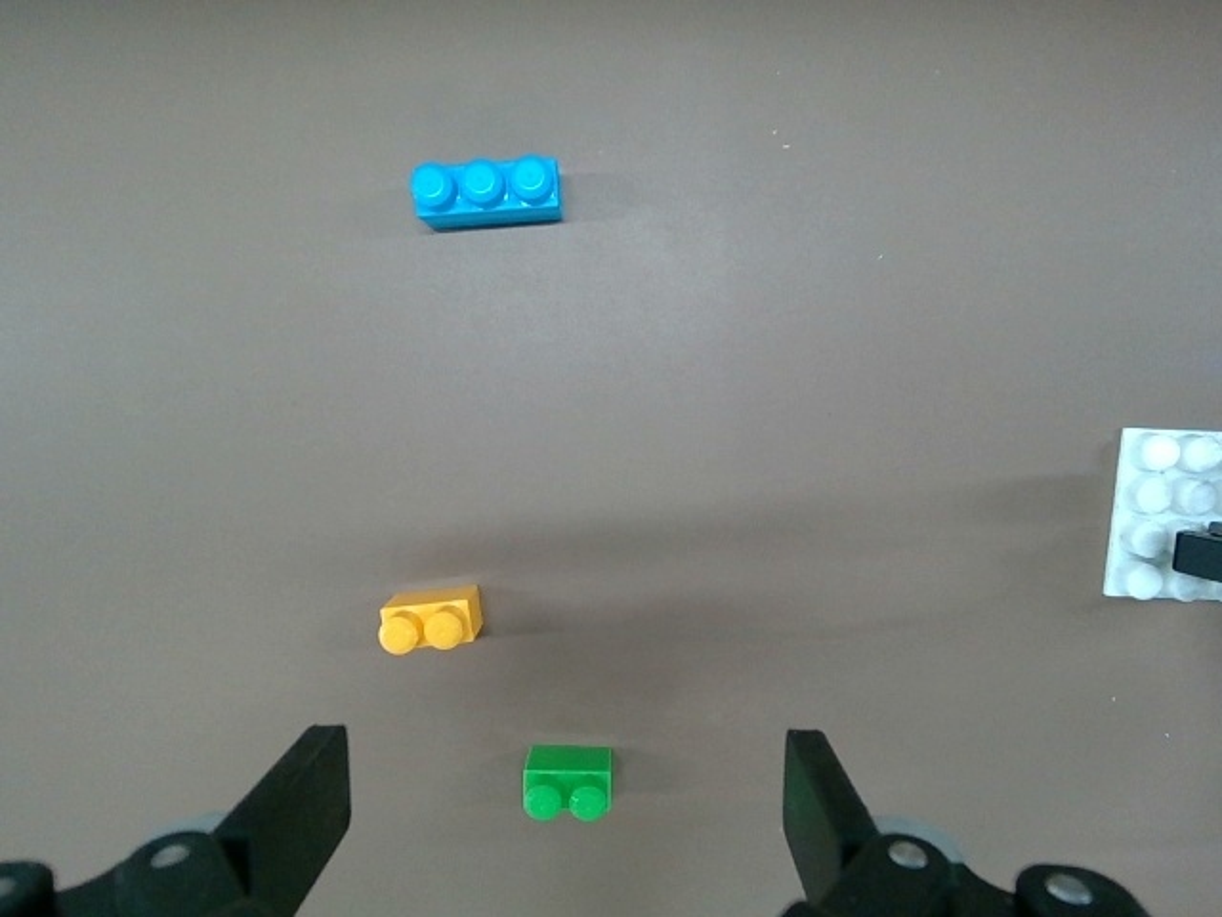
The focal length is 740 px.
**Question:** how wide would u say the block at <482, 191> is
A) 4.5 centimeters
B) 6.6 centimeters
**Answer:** A)

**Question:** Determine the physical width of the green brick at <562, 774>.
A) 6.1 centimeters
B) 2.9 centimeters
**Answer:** A)

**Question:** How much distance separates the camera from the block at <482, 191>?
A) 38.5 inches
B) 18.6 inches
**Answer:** B)

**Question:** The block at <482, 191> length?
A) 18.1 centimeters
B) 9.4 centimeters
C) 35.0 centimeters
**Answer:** B)

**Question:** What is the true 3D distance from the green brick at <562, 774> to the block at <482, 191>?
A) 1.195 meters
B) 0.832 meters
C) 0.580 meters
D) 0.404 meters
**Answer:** D)

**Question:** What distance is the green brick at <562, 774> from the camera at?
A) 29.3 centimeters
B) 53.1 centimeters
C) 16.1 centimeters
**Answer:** B)

